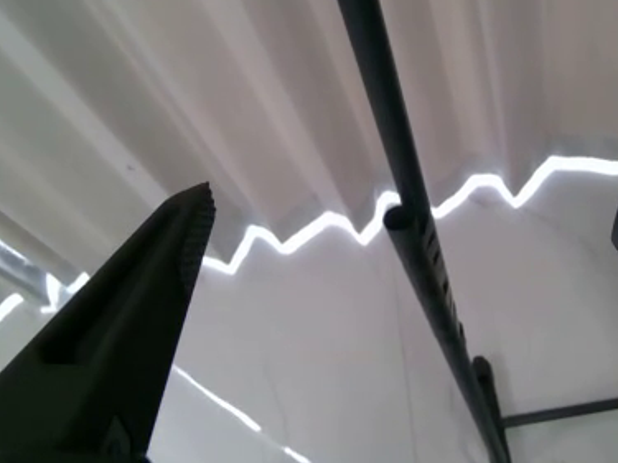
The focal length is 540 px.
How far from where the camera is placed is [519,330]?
1.07m

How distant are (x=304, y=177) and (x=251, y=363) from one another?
0.44m

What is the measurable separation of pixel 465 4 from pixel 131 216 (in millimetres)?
906

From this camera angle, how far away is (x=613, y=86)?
104.1 centimetres

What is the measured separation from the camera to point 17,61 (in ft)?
3.29

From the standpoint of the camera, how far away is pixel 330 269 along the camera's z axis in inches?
50.95

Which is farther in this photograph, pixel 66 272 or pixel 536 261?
pixel 66 272

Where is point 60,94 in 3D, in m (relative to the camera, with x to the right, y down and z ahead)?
(-0.465, -0.260, 1.061)

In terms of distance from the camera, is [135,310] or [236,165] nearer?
[135,310]

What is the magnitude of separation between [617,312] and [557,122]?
42.5 centimetres

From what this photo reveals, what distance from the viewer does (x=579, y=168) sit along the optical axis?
3.942ft

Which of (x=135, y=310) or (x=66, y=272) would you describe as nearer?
(x=135, y=310)

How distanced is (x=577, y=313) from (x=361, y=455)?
0.52 metres

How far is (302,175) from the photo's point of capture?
1.24m

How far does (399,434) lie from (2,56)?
3.299 ft

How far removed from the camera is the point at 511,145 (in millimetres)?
1139

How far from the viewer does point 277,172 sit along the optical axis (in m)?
1.23

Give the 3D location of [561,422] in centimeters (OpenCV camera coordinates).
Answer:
(46.9, 35.7, 95.6)

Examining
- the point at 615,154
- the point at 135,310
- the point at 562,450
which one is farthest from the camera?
the point at 615,154

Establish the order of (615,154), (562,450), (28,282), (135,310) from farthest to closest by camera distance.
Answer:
(28,282) → (615,154) → (562,450) → (135,310)

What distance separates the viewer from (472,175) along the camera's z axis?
1249 mm

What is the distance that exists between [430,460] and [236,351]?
502mm

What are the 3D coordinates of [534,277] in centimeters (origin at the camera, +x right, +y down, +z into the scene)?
(49.0, 10.1, 111.5)
